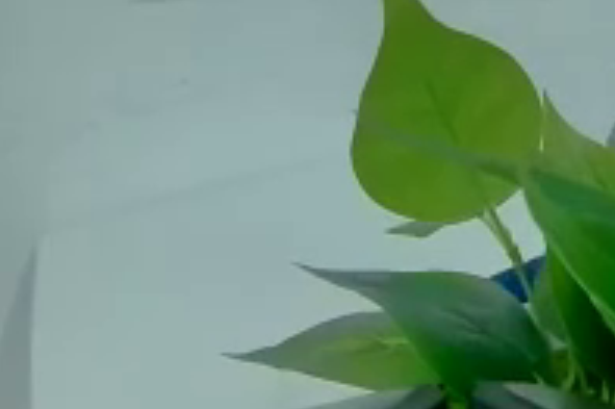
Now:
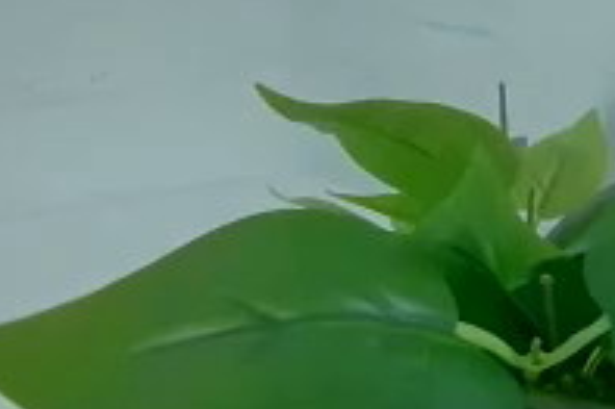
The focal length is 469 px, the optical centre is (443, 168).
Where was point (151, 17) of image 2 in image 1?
[223, 24]
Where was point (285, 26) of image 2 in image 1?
[345, 15]
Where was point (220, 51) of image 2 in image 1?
[288, 46]
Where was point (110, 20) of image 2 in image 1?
[188, 32]
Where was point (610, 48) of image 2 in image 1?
out of view
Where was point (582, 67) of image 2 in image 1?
out of view
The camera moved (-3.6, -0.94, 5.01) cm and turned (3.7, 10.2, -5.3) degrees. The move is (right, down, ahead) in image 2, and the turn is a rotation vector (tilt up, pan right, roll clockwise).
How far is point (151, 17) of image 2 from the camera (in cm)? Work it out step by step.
Same point in image 1: (223, 24)
Lens distortion: too large to triangulate
Depth: about 56.4 cm
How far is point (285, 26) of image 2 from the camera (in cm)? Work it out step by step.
Same point in image 1: (345, 15)
Lens distortion: too large to triangulate
Depth: about 73.0 cm
